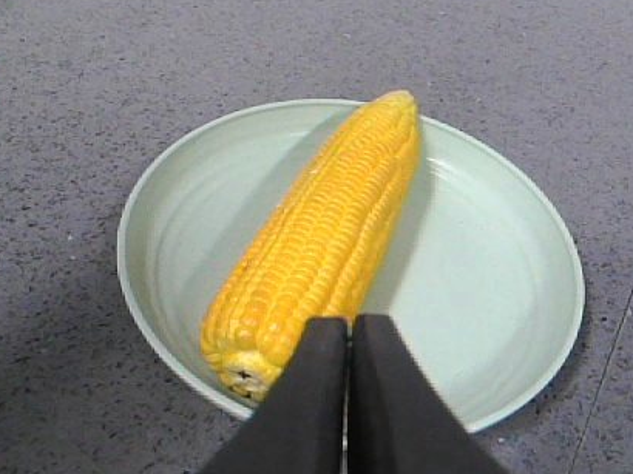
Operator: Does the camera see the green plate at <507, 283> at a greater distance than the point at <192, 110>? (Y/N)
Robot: N
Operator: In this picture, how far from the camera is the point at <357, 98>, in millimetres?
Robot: 413 millimetres
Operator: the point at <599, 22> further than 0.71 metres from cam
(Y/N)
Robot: N
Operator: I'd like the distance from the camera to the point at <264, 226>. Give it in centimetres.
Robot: 31.3 centimetres
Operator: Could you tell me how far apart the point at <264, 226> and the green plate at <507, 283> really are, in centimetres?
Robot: 10.4 centimetres
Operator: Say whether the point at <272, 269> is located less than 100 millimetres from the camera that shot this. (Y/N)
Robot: N
